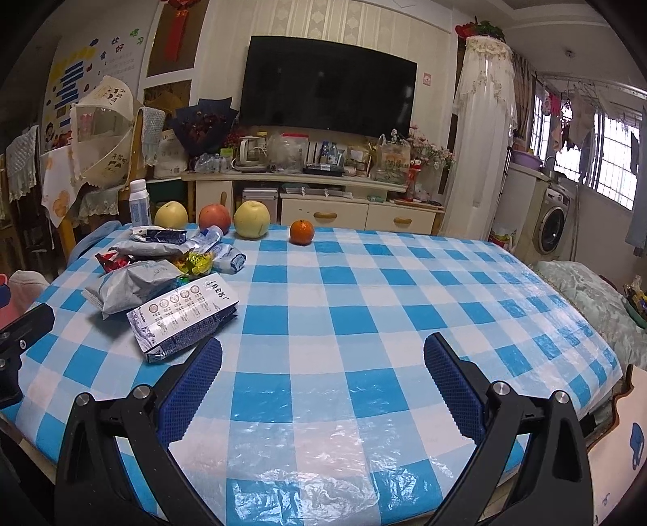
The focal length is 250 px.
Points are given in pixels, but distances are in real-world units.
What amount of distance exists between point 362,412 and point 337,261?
30.6 centimetres

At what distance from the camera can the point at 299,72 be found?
4.243 ft

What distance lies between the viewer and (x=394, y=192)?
64.51 inches

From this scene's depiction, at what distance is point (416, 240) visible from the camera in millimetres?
625

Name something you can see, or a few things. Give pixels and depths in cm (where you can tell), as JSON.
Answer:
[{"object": "carton-like bag", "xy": [182, 320], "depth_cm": 23.4}, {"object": "washing machine", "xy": [554, 225]}]

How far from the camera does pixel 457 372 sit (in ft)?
0.252

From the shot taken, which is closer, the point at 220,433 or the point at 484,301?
the point at 220,433

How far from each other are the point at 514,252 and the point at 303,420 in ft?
7.964

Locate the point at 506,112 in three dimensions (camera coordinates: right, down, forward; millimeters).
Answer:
(1284, -1100, 1153)

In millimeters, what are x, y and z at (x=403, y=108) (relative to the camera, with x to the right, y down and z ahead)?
(577, -1179, 1511)

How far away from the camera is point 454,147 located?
1.586 m

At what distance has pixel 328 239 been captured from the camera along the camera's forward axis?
55.7cm

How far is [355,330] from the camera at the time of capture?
0.305 metres

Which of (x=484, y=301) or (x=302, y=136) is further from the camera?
(x=302, y=136)

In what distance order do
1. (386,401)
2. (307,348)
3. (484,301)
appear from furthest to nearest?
(484,301) > (307,348) > (386,401)

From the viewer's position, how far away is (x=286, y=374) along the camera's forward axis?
0.235 m

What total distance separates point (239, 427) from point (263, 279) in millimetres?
243

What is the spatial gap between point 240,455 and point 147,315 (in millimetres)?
173
